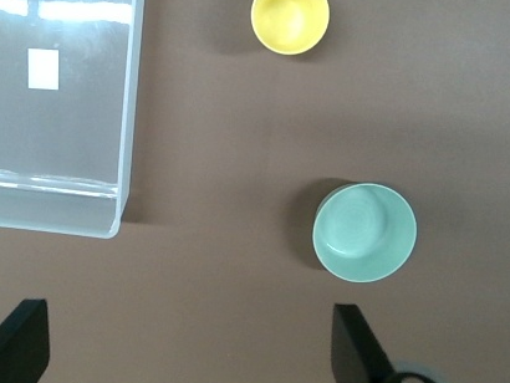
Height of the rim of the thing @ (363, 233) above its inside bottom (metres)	0.039 metres
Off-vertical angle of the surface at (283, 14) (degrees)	78 deg
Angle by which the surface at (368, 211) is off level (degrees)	3 deg
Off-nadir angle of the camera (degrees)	16 deg
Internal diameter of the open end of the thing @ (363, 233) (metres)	0.107 metres
